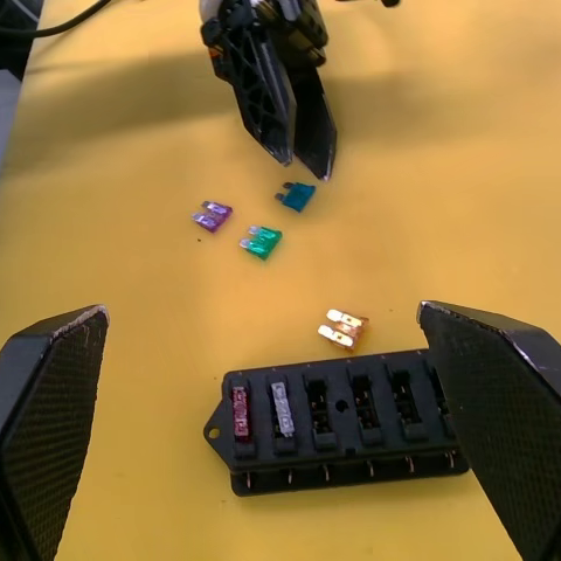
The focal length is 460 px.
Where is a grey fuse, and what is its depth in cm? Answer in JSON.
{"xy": [282, 409], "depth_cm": 16.1}
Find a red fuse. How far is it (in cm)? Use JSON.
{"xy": [239, 413], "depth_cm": 16.4}
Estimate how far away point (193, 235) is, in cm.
24.8
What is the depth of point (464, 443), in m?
0.088
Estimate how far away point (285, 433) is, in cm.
15.8
